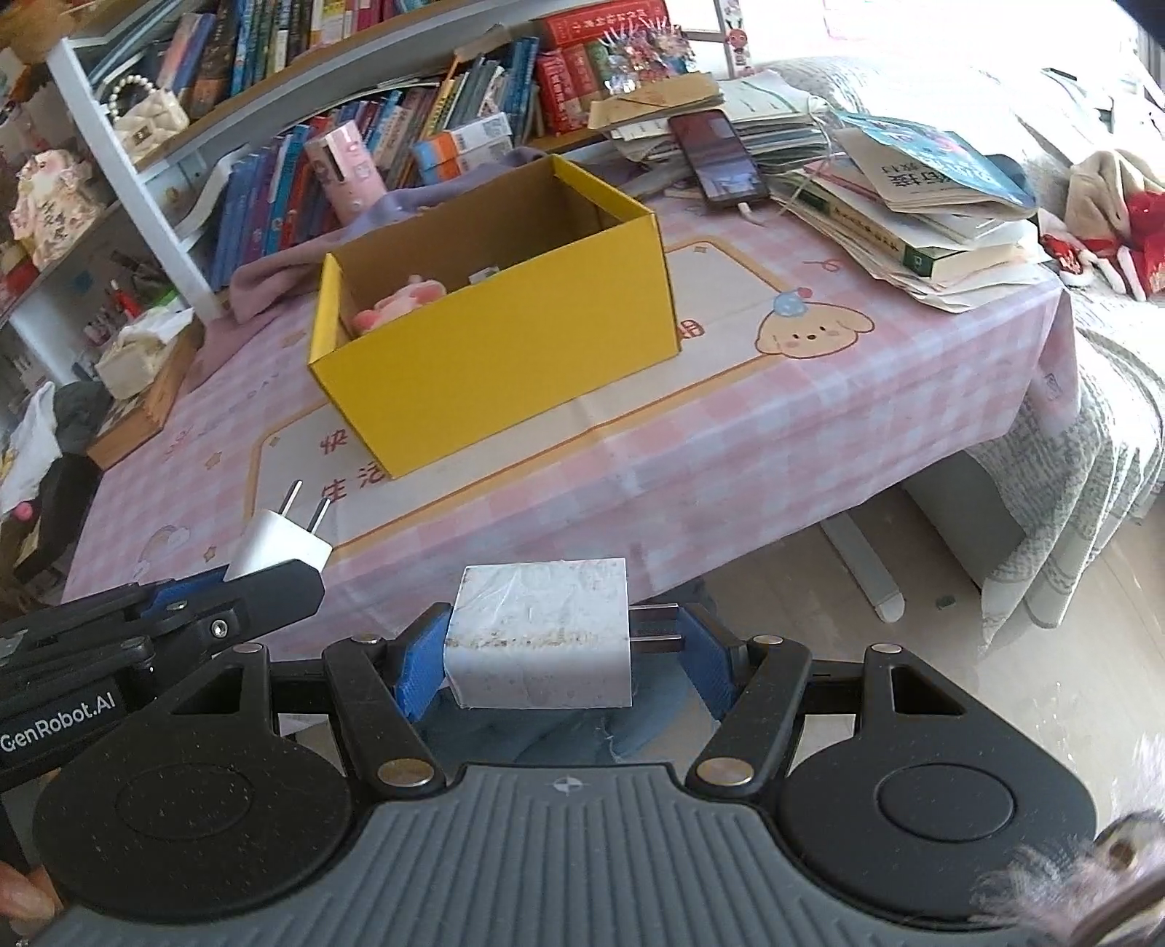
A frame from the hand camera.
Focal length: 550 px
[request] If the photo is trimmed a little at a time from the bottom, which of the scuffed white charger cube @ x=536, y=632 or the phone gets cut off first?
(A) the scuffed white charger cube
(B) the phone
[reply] (A)
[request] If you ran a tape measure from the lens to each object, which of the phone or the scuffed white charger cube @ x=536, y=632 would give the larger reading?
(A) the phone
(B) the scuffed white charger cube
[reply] (A)
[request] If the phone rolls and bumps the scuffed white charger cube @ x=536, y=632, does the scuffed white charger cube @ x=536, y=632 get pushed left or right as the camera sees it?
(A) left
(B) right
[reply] (A)
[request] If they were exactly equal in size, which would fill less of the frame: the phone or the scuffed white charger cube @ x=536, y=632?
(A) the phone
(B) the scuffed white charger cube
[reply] (A)
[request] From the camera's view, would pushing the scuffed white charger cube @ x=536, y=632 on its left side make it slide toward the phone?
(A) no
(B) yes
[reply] (B)
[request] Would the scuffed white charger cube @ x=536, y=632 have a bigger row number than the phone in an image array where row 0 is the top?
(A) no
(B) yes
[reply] (B)
